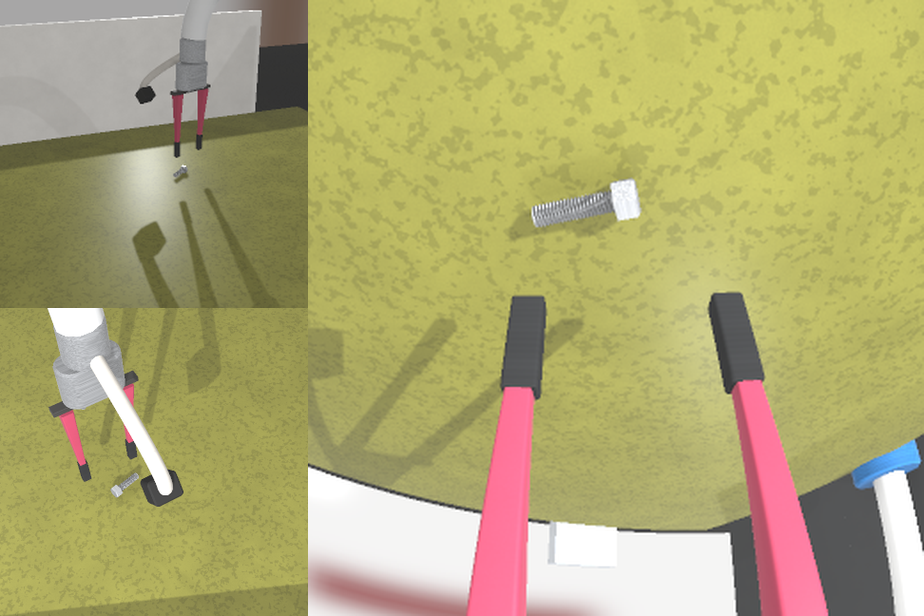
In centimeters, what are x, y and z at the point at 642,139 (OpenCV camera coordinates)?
(0.9, -5.3, 12.9)

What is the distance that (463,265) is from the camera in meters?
0.172

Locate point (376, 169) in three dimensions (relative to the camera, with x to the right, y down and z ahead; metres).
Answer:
(-0.086, -0.048, 0.133)

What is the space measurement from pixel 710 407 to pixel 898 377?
0.143 metres

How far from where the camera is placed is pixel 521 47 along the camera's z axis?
10.4cm

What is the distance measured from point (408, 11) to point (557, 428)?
0.271 meters

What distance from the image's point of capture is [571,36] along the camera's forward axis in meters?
0.102

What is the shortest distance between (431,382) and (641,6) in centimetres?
23.7

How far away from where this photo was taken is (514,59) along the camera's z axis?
10.6 cm

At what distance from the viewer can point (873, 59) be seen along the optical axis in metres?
0.102

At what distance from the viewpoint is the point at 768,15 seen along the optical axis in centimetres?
9.6

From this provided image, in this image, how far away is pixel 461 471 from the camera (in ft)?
1.313

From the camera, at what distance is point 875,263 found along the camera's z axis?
174 millimetres

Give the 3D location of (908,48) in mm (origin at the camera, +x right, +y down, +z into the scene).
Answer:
(95, -80, 98)

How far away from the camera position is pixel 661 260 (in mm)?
171
